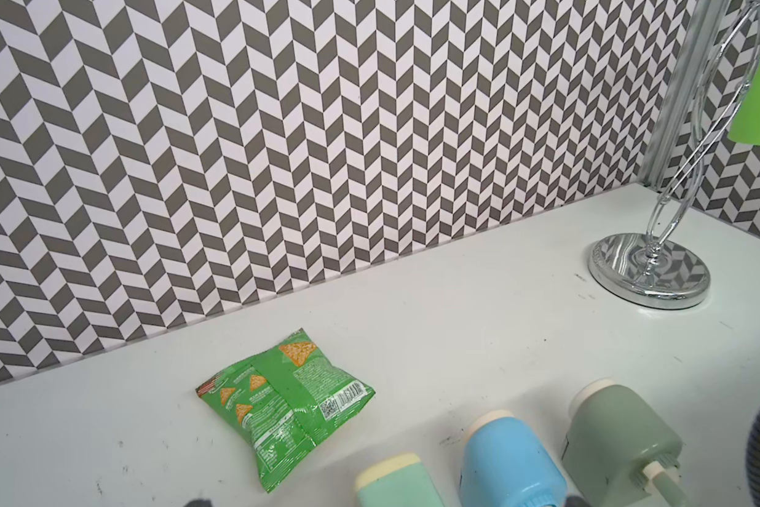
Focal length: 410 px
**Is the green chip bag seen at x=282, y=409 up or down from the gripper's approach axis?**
down

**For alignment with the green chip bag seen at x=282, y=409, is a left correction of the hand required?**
yes

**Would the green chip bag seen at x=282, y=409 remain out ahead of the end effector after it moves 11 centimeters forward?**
yes

